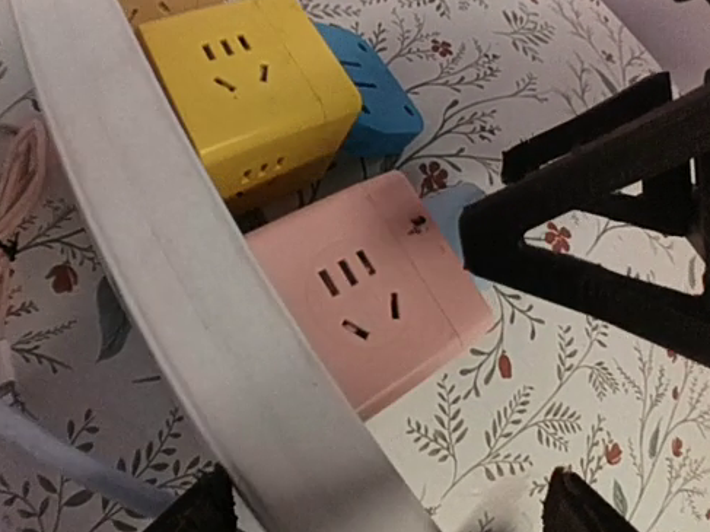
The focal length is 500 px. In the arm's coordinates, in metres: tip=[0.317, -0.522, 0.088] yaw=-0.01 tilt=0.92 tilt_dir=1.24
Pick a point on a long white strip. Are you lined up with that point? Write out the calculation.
Long white strip: at (146, 242)
Going straight down, the gripper lands at: (385, 500)
Error right in the image ≈ -0.054 m
Error up in the image ≈ 0.049 m
Image right, in the arm's axes = (cos(yaw), sin(yaw)) = (cos(-0.01), sin(-0.01)) = (1.000, -0.010)
Image up, in the arm's axes = (-sin(yaw), cos(yaw)) = (0.010, 1.000)
Move = error right × image right + error up × image up = -0.054 × (1.000, -0.010) + 0.049 × (0.010, 1.000) = (-0.054, 0.050) m
Target = tip + move = (0.317, -0.522) + (-0.054, 0.050) = (0.263, -0.472) m
Length of the move = √((-0.054)² + 0.050²) = 0.074 m
Lined up (within 0.02 m)? 0.074 ≥ 0.02, so no
